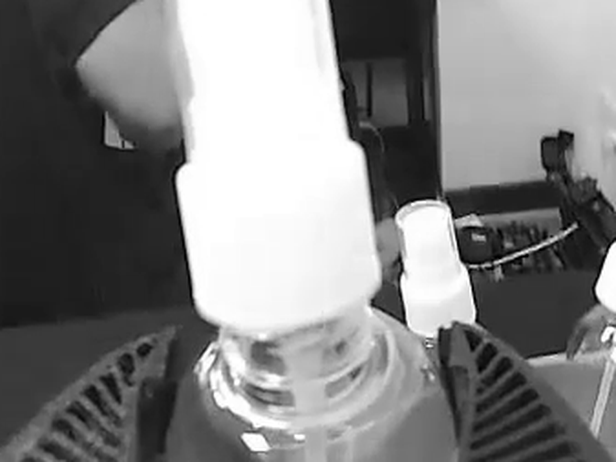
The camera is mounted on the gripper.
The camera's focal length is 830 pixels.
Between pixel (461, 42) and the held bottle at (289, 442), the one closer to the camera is the held bottle at (289, 442).
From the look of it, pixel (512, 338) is 398 millimeters from the camera.
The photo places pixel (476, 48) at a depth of 1613 millimeters.
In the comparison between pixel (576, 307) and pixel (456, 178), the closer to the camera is pixel (576, 307).
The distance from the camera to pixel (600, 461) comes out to 97 millimeters.
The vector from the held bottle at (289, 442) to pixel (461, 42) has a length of 1580 millimeters.
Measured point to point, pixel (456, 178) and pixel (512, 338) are 1401 millimeters apart.
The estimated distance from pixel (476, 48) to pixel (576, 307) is 1275 millimeters.
